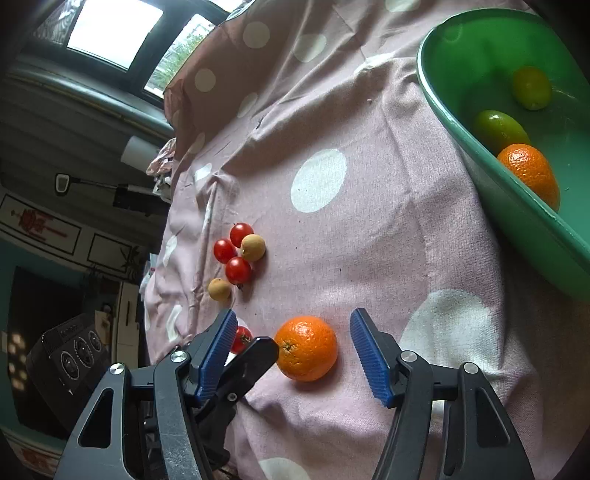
To grasp the yellow-green fruit located at (x=253, y=249), what opening width is needed (inches)? 0.9 in
Which one's further back, the yellow-green fruit located at (x=253, y=249) or the orange located at (x=306, y=340)? the yellow-green fruit
